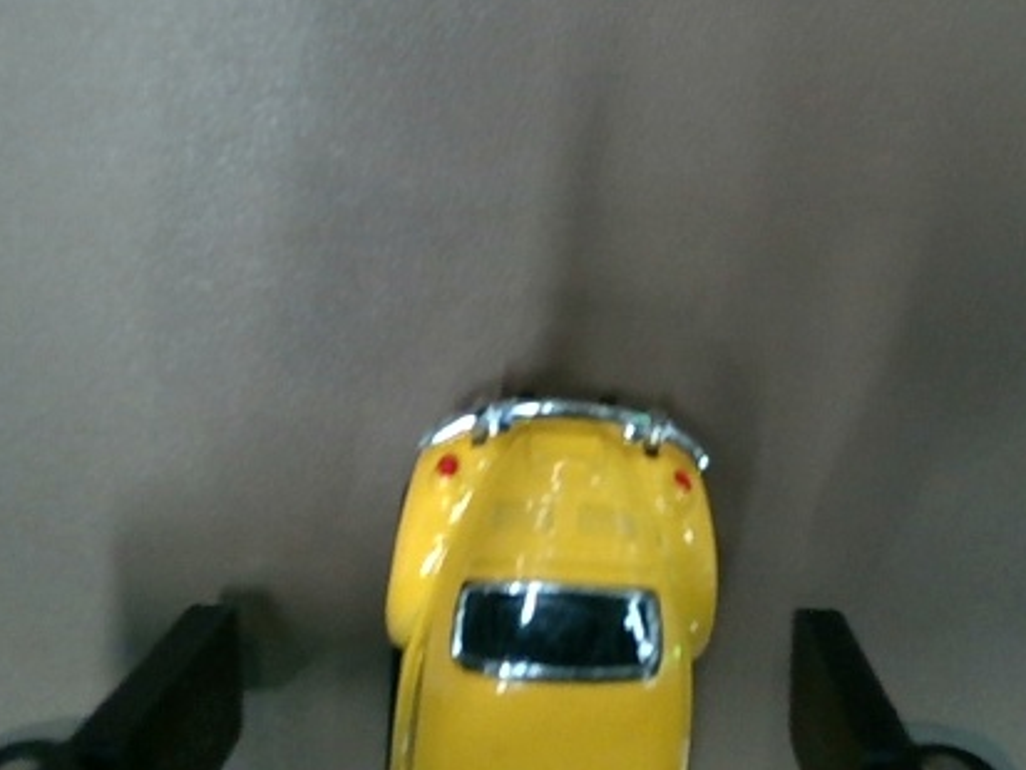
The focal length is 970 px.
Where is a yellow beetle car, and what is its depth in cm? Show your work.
Position in the image: (552, 642)
Opposite edges: (385, 622), (711, 629)
Size in the image = sqrt((711 - 385)^2 + (629 - 622)^2) = 326 px
Physical size: about 4.4 cm
Distance = focal length * physical size / size in the image = 970 * 4.4 / 326 = 13.1 cm
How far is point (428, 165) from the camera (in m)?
0.14
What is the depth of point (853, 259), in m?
0.14
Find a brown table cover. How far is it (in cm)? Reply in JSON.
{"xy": [575, 33], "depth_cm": 13.5}
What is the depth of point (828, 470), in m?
0.15
